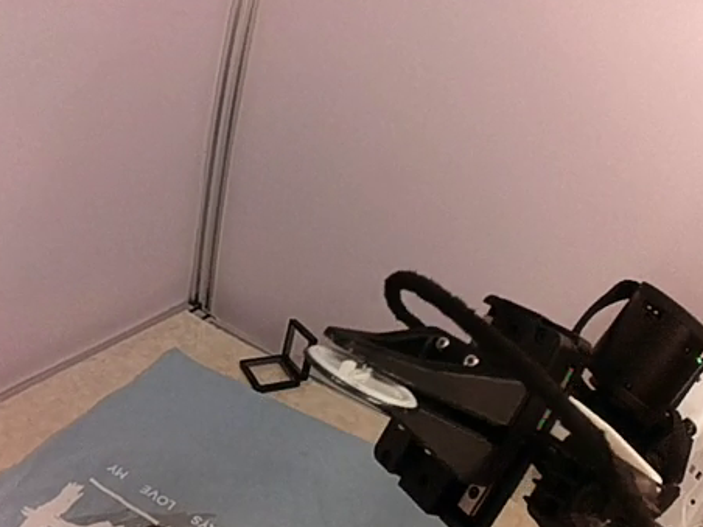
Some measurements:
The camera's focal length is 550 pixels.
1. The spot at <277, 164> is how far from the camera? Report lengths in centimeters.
83.7
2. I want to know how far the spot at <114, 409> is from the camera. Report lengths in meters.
0.651
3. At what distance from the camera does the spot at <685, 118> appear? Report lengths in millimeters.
550
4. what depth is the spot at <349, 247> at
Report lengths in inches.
32.1
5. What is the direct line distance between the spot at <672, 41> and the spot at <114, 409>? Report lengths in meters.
0.826
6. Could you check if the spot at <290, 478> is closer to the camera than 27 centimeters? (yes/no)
No.
